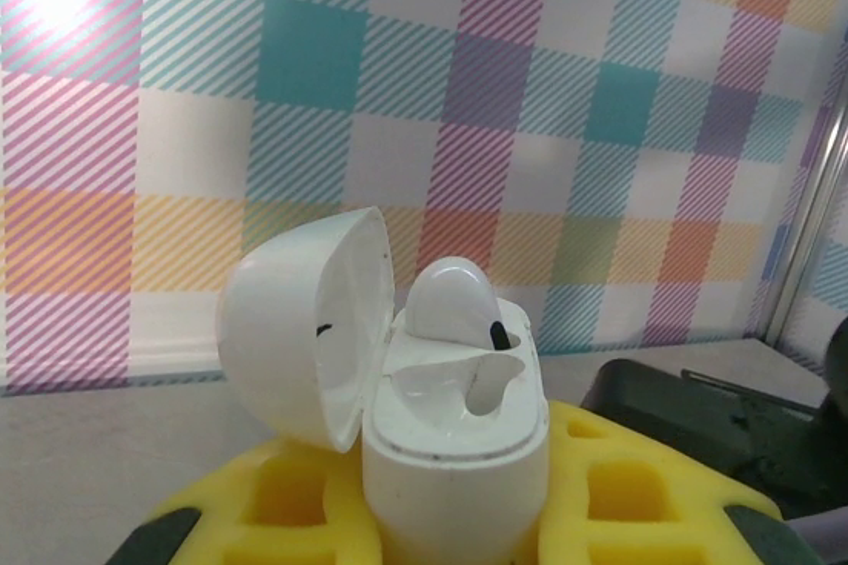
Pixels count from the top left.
Across the image, toward the lid seen at (304, 307), which way does the seated earbud seen at (452, 304) need to go? Left or right? -> left
Is a finger opening of 1 inch too small for the seated earbud seen at (452, 304)? Yes or no? -> no
